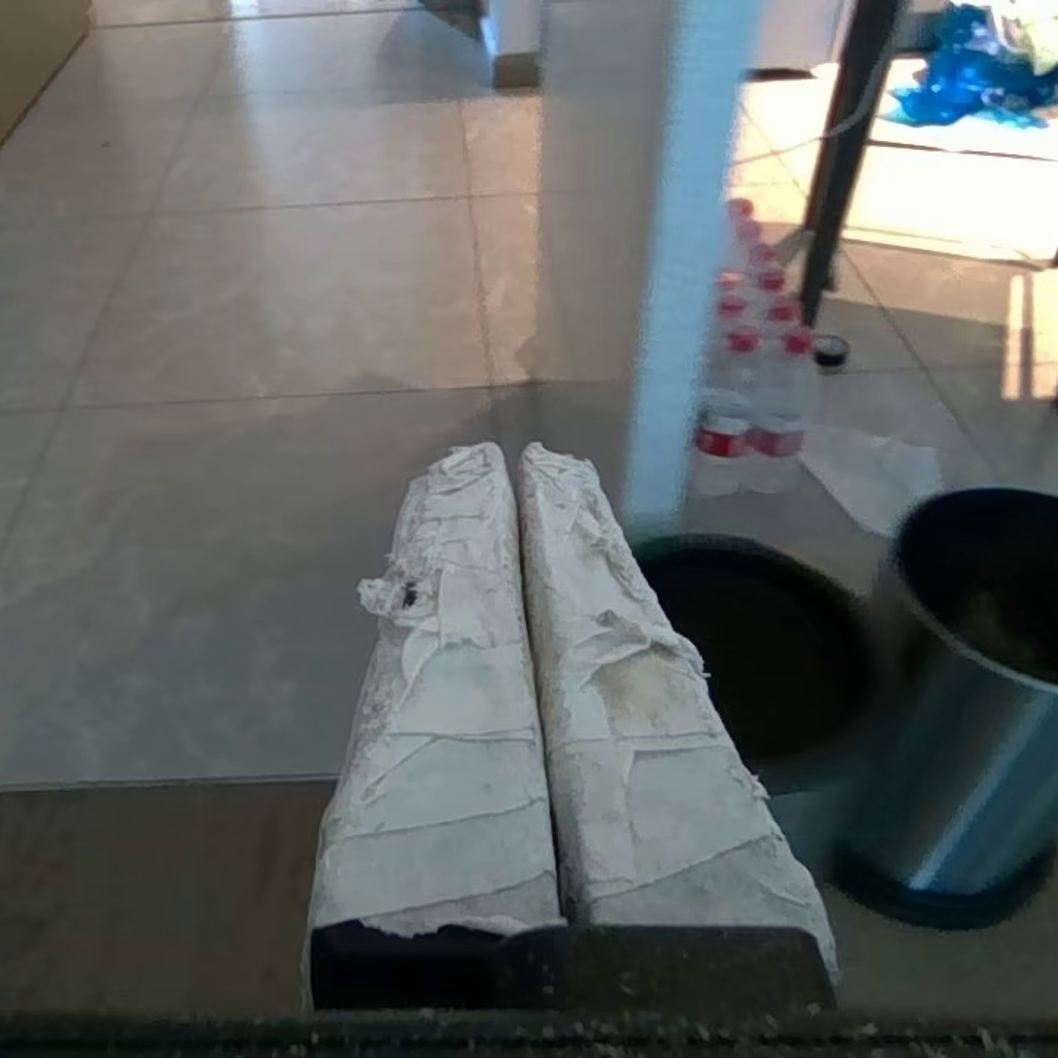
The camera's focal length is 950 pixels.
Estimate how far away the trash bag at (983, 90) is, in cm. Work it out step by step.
Real span ≈ 26.6 cm
Edge pixels: (929, 59), (1041, 125)
Apparent span = √((1041 - 929)² + (125 - 59)²) = 130 px
Depth = focal length · real span / apparent span = 950 · 26.6 / 130 = 194.4 cm
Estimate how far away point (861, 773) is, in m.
0.556
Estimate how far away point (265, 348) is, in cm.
143.4
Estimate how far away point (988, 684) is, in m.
0.601
